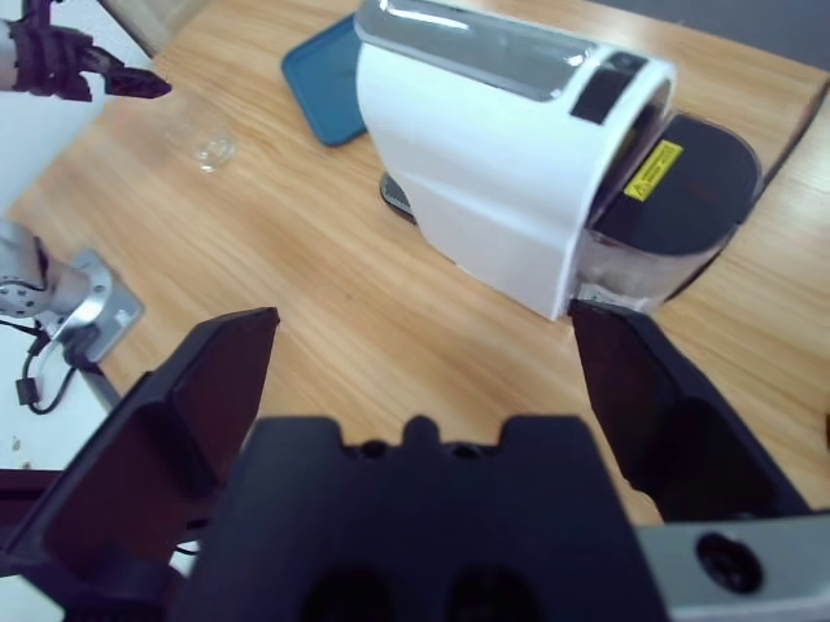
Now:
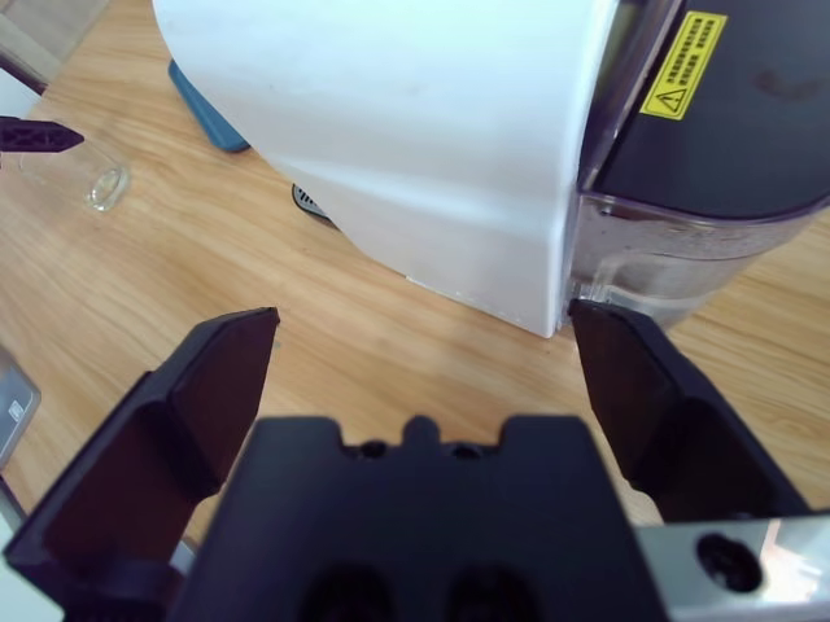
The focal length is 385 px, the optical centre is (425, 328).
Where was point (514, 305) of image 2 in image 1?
[533, 293]
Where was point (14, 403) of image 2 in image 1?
[121, 312]
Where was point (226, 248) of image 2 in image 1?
[316, 219]
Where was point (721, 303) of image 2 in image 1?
[675, 318]
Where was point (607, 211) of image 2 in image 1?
[597, 240]
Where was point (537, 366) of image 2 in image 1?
[541, 341]
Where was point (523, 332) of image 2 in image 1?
[535, 315]
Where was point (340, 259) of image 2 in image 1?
[406, 243]
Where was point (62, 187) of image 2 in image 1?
[173, 143]
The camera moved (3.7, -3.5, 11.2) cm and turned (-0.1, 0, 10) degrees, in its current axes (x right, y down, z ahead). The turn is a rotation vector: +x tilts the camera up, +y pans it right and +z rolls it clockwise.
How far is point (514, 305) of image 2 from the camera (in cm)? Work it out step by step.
Same point in image 1: (533, 293)
Lens distortion: small
With the camera's turn undone = (533, 293) rotated by (0.1, 0, -10) degrees = (525, 274)
Disparity in y = 274 − 305 = -31 px
Pixels from centre = 274 − 328 = -54 px
Depth = (focal length × move down − pixels from centre × move ahead) / disparity = (385 × (-3.5) − (-54) × 11.2) / (-31) = (-1347.5 − (-604.8)) / (-31) = -742.7 / (-31) = 24.0 cm
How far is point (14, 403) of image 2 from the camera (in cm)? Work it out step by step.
Same point in image 1: (121, 312)
Lens distortion: too large to triangulate
Depth ≈ 40.5 cm
